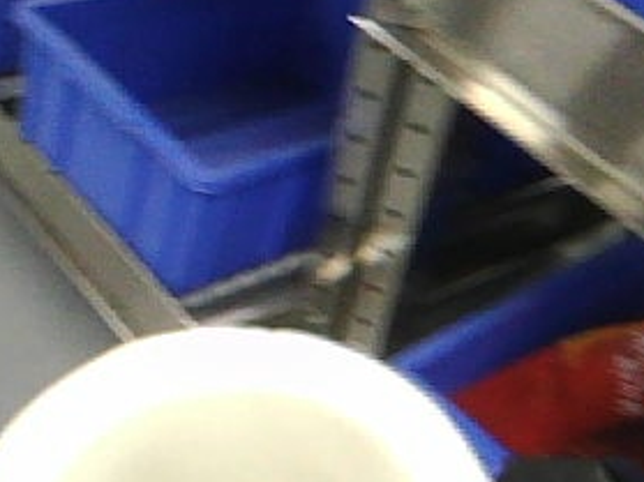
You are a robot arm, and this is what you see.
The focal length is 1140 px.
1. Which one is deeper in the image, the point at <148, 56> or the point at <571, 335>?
point at <148, 56>
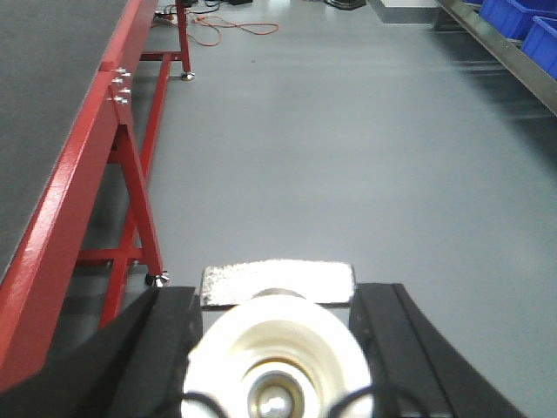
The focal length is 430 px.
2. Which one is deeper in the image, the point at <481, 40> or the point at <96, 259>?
point at <481, 40>
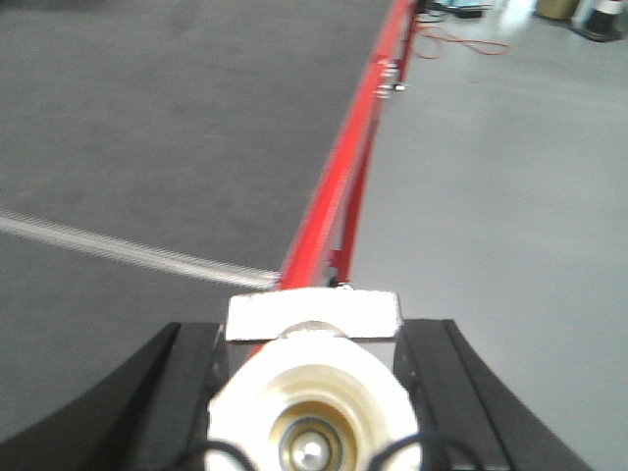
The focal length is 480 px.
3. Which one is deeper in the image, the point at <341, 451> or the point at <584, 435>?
point at <584, 435>
